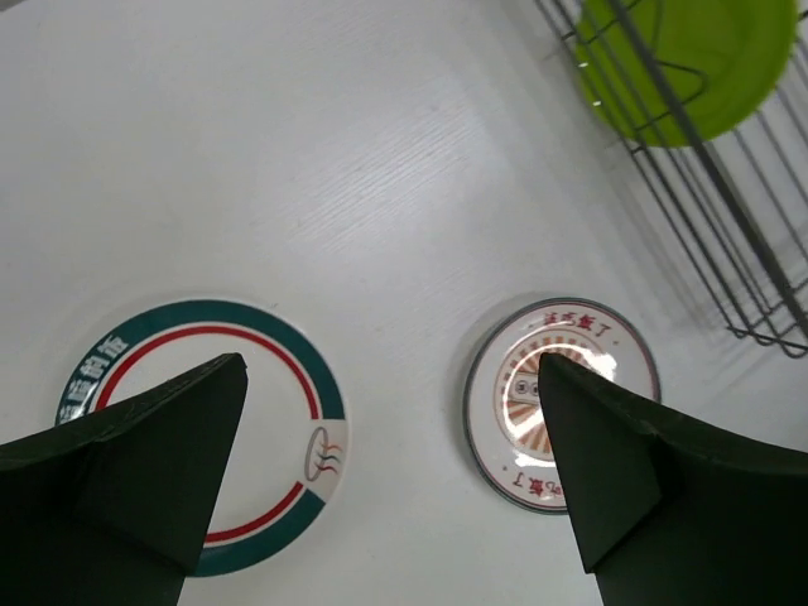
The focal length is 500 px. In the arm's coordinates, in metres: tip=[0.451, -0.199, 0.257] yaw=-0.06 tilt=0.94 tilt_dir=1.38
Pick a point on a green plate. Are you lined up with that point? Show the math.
Green plate: at (722, 51)
Spot straight below the gripper: (346, 343)
Offset right in the image ≈ 0.248 m
Offset up in the image ≈ 0.199 m
Image right, in the arm's axes = (cos(yaw), sin(yaw)) = (cos(-0.06), sin(-0.06)) = (0.998, -0.060)
Image up, in the arm's axes = (-sin(yaw), cos(yaw)) = (0.060, 0.998)
Move = offset right × image right + offset up × image up = 0.248 × (0.998, -0.060) + 0.199 × (0.060, 0.998) = (0.259, 0.184) m
New position = tip + move = (0.451, -0.199) + (0.259, 0.184) = (0.710, -0.015) m
Distance to move = √(0.259² + 0.184²) = 0.318 m
Lined up (within 0.02 m)? 0.318 ≥ 0.02, so no
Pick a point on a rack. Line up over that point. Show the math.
Rack: at (730, 195)
Spot straight below the gripper: (346, 343)
Offset right in the image ≈ 0.253 m
Offset up in the image ≈ 0.101 m
Image right, in the arm's axes = (cos(yaw), sin(yaw)) = (cos(-0.06), sin(-0.06)) = (0.998, -0.060)
Image up, in the arm's axes = (-sin(yaw), cos(yaw)) = (0.060, 0.998)
Move = offset right × image right + offset up × image up = 0.253 × (0.998, -0.060) + 0.101 × (0.060, 0.998) = (0.259, 0.086) m
New position = tip + move = (0.451, -0.199) + (0.259, 0.086) = (0.710, -0.113) m
Distance to move = √(0.259² + 0.086²) = 0.273 m
Already lined up (within 0.02 m)? 0.273 ≥ 0.02, so no
